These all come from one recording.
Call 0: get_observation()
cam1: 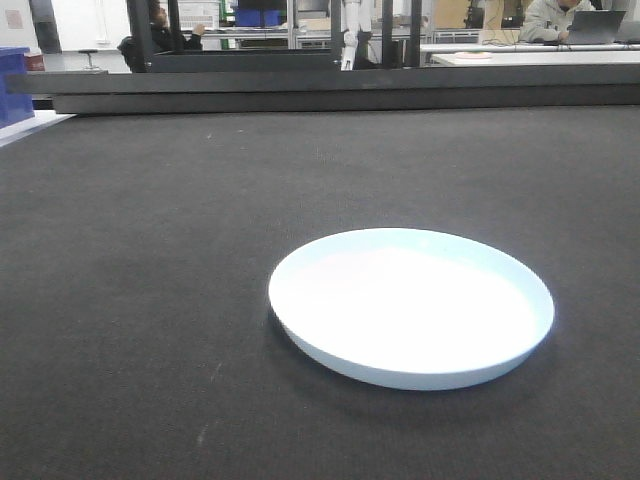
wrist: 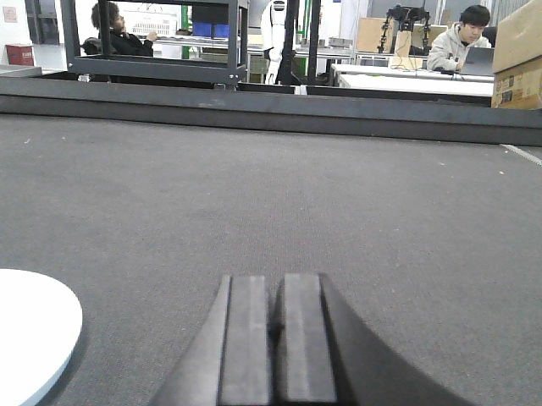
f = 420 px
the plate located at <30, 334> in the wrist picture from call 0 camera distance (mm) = 310
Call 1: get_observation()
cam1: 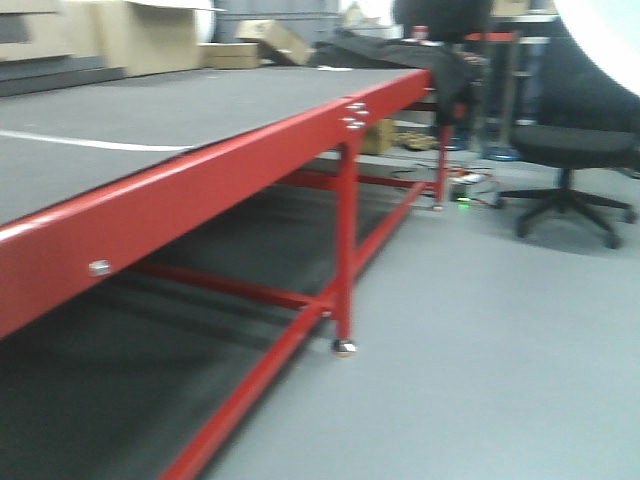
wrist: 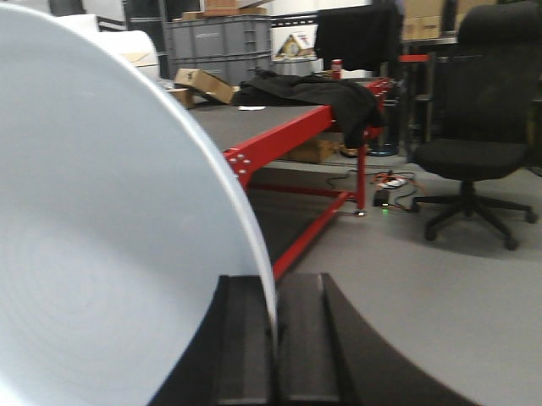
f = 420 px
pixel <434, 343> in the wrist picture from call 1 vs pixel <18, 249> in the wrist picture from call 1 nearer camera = pixel <18, 249> in the wrist picture from call 1
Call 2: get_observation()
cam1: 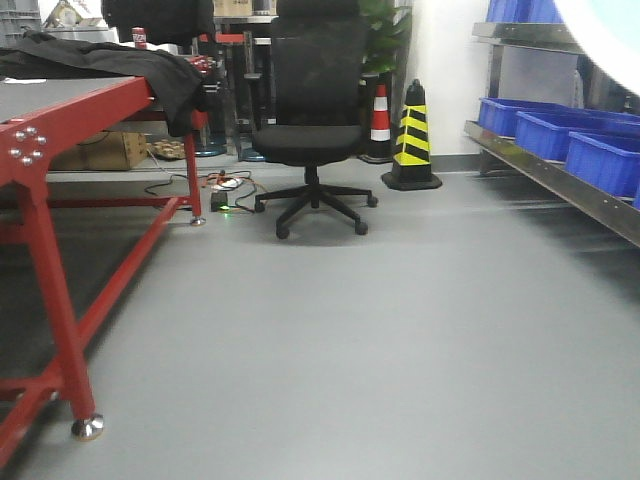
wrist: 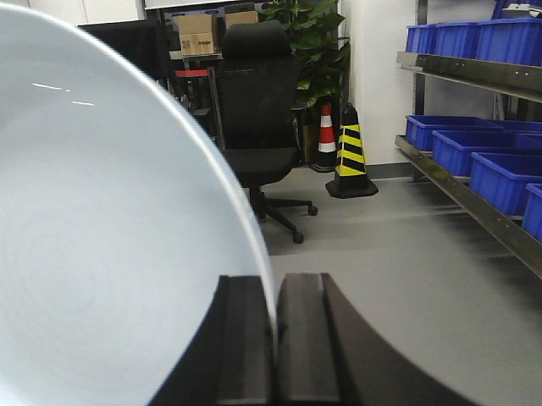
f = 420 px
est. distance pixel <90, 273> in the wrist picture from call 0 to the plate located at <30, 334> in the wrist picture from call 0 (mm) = 105
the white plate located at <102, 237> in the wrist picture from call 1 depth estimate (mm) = 150
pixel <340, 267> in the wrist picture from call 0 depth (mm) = 447
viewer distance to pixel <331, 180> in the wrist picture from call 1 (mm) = 3094
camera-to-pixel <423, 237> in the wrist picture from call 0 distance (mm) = 525
